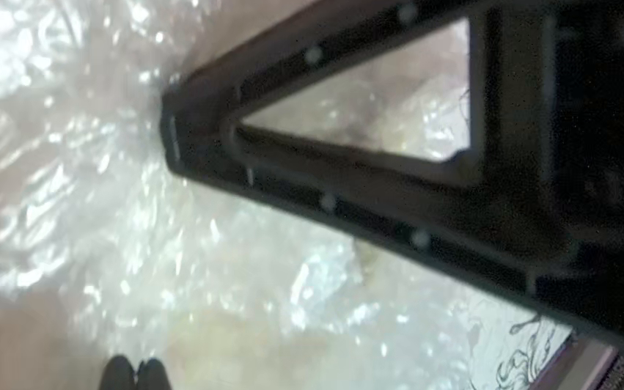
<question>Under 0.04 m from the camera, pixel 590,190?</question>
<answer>Nope.</answer>
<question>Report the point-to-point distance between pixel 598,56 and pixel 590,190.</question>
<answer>0.02 m.</answer>
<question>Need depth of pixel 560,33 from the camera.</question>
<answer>0.08 m.</answer>
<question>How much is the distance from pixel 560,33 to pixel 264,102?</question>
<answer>0.04 m.</answer>
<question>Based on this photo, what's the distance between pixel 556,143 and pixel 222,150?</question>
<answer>0.05 m.</answer>
